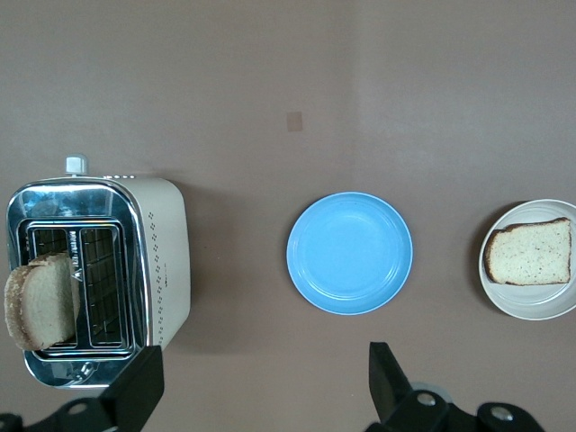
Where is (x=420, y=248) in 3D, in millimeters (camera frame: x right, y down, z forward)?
(213, 47, 571)

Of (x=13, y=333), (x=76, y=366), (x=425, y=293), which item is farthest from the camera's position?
(x=425, y=293)

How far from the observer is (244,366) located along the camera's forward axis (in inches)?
23.47

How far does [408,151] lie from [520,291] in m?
0.30

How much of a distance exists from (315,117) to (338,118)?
0.120 feet

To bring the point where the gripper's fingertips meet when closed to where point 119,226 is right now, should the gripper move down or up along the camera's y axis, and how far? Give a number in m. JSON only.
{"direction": "up", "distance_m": 0.055}

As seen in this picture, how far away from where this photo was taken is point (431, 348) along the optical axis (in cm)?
59.3

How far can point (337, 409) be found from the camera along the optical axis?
0.61 meters

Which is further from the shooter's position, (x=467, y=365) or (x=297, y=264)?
(x=467, y=365)

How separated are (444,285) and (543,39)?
0.41 metres

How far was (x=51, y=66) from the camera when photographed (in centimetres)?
53.2

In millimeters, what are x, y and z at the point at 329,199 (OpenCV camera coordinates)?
(60, -32, 543)

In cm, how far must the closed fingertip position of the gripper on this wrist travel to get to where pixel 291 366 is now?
47.2

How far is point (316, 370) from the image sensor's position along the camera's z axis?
597 millimetres

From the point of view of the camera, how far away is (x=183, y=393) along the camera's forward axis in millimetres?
603

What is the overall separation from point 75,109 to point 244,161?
0.906 feet

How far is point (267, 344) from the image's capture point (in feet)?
1.94

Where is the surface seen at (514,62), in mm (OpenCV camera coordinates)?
(345, -244, 534)

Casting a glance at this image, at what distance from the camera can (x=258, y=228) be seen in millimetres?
566

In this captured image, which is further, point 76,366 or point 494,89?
point 494,89

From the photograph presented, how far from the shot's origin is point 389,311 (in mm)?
584

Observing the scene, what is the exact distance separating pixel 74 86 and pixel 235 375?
53.6 centimetres

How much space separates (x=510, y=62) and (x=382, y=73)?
0.20 meters

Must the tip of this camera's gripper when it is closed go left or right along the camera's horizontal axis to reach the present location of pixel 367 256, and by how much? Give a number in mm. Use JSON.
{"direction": "right", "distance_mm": 134}

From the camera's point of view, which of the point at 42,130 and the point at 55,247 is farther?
the point at 42,130

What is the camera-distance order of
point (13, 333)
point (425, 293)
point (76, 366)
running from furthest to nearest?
1. point (425, 293)
2. point (76, 366)
3. point (13, 333)

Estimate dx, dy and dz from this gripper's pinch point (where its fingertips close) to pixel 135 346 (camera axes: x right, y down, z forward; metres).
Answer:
(-0.171, 0.084, 0.238)
